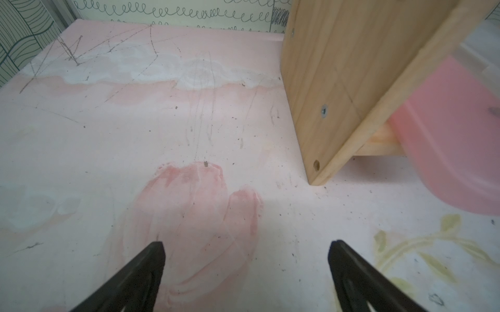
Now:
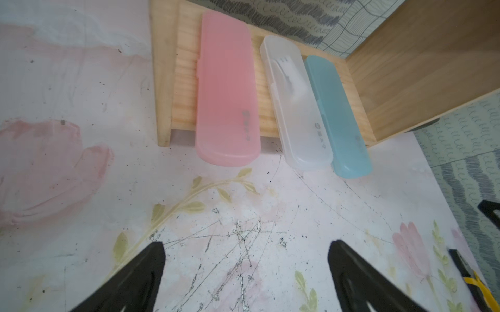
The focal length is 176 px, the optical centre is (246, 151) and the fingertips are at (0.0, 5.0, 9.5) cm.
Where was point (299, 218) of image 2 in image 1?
out of view
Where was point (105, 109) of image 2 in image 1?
[242, 145]
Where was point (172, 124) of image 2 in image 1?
[363, 147]
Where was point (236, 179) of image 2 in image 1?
[441, 234]
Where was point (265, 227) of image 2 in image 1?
out of view
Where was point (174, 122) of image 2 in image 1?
[369, 143]
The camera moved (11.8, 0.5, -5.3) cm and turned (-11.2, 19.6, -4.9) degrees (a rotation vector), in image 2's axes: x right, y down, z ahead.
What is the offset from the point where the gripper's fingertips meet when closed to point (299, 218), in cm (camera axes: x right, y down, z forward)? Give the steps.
Match in image 1: out of view, so can't triangulate
Depth by eye ≈ 28.4 cm
Right of the camera ≈ 8.5 cm
Down from the camera ≈ 10.1 cm
From the fingertips = (right, down, depth) - fingertips = (8.5, 10.1, 28.4) - (0.0, 5.0, 9.5) = (8.5, 5.1, 18.9) cm
Would closing now pinch that exact spot? no
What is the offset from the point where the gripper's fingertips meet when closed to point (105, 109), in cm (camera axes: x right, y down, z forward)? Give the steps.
Match in image 1: (242, 145)
Lens distortion: small
Corrected for the turn = (242, 145) rotated by (11.2, -19.6, 4.9) degrees = (180, 105)
Shift in x = 180 - 105 = 75 px
Pixels from centre = 180 - 246 = -66 px
Depth = (focal length · move right - pixels from centre · move ahead) / shift = (176 · 11.8 - (-66) · (-5.3)) / 75 = (2076.8 - 349.8) / 75 = 1727 / 75 = 23.0 cm
Right of the camera ≈ -18.5 cm
Down from the camera ≈ -5.2 cm
From the fingertips = (right, down, depth) - fingertips = (-18.5, -5.2, 23.0) - (0.0, 5.0, 9.5) = (-18.5, -10.2, 13.5) cm
Would closing now pinch that exact spot? no
